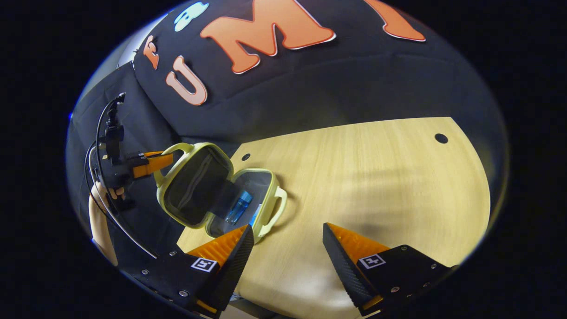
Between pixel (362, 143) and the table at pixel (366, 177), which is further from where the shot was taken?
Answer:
Pixel (362, 143)
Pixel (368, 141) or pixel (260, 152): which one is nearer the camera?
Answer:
Pixel (368, 141)
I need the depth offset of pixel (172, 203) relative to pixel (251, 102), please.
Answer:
-271 mm
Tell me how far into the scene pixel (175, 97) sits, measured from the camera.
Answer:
560 mm
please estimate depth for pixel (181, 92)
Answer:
527 mm
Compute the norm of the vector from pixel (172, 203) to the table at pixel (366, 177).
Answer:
511 mm
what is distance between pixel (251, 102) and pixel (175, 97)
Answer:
451 mm
